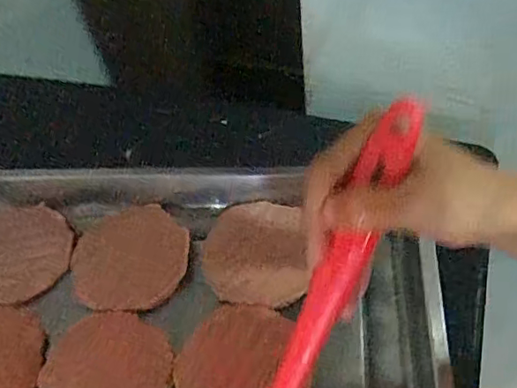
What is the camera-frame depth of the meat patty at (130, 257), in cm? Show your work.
Opposite edges: (71, 258), (188, 258)
True span across the view ≈ 11.4 cm
Apparent span = 188 - 71 = 117 px
Focal length ≈ 540 px
Distance = focal length · true span / apparent span = 540 · 11.4 / 117 = 52.6 cm
